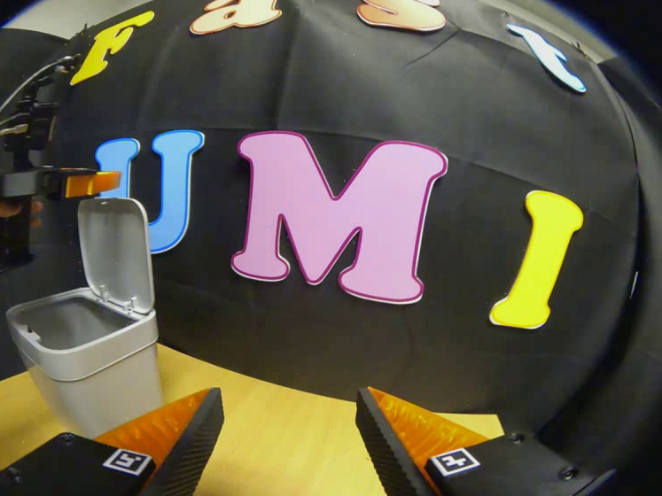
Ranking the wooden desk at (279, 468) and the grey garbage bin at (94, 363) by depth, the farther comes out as the wooden desk.
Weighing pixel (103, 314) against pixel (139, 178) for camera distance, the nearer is pixel (103, 314).
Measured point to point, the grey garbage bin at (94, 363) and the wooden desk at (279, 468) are 15 in apart.
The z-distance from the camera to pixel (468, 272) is 18 in.
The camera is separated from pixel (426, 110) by 16 in.
